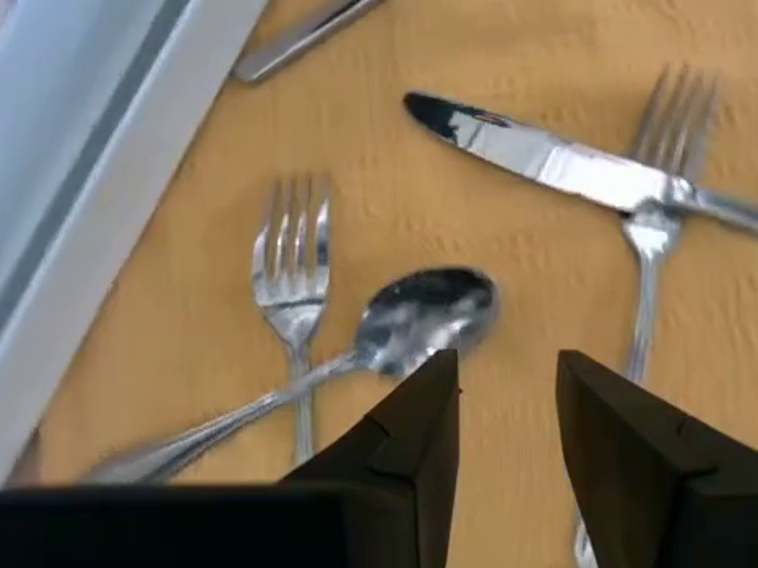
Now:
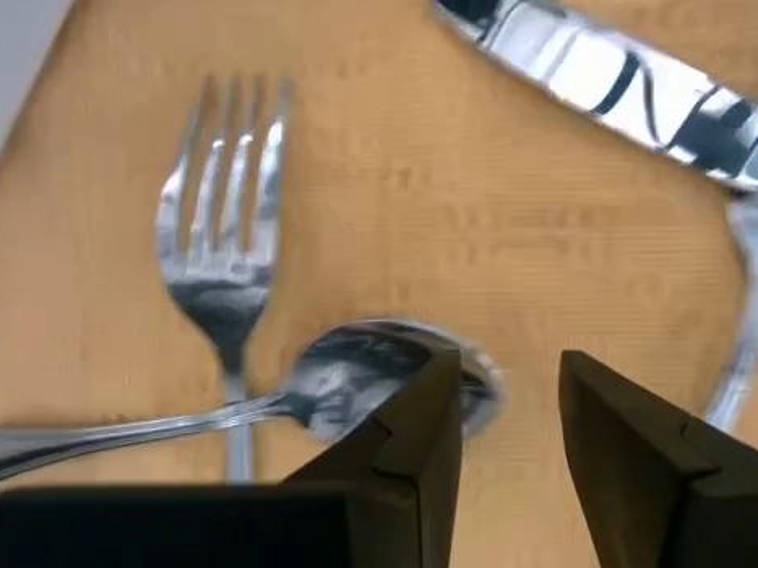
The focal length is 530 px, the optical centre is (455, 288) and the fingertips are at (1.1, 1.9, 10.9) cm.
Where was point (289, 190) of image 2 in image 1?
[333, 242]
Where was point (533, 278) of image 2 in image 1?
[499, 279]
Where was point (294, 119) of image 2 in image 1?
[334, 196]
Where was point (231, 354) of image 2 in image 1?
[300, 350]
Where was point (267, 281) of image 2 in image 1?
[324, 299]
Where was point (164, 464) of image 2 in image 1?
[252, 436]
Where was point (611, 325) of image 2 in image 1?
[556, 306]
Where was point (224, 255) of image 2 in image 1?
[296, 285]
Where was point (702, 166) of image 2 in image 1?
[600, 200]
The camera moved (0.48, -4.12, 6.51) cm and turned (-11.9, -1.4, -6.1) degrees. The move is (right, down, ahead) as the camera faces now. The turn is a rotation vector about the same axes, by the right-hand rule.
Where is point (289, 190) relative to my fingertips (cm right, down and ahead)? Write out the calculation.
In image 1: (333, 242)
Lens distortion: small
Corrected for the turn = (333, 242) rotated by (11.9, 1.4, 6.1) degrees = (353, 115)
Disparity in y = 115 - 190 = -75 px
Pixels from centre = 115 - 288 = -173 px
Depth = (focal length * move down - pixels from centre * move ahead) / disparity = (530 * (-4.12) - (-173) * 6.51) / (-75) = (-2183.6 - (-1126.23)) / (-75) = -1057.37 / (-75) = 14.1 cm
Right of the camera = (x - centre x) * depth / focal length = (289 - 455) * 14.1 / 530 = -4.4 cm
Down from the camera = (y - centre y) * depth / focal length = (190 - 288) * 14.1 / 530 = -2.6 cm
Offset = (right, down, depth) - fingertips = (-4.4, -2.6, 14.1) - (1.1, 1.9, 10.9) = (-5.5, -4.5, 3.2) cm
Between the fingers? no
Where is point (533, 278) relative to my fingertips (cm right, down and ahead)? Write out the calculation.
In image 1: (499, 279)
Lens distortion: small
Corrected for the turn = (499, 279) rotated by (11.9, 1.4, 6.1) degrees = (520, 173)
Disparity in y = 173 - 278 = -105 px
Pixels from centre = 173 - 288 = -115 px
Depth = (focal length * move down - pixels from centre * move ahead) / disparity = (530 * (-4.12) - (-115) * 6.51) / (-105) = (-2183.6 - (-748.65)) / (-105) = -1434.95 / (-105) = 13.7 cm
Right of the camera = (x - centre x) * depth / focal length = (533 - 455) * 13.7 / 530 = 2.0 cm
Down from the camera = (y - centre y) * depth / focal length = (278 - 288) * 13.7 / 530 = -0.3 cm
Offset = (right, down, depth) - fingertips = (2.0, -0.3, 13.7) - (1.1, 1.9, 10.9) = (0.9, -2.2, 2.8) cm
Between the fingers? no
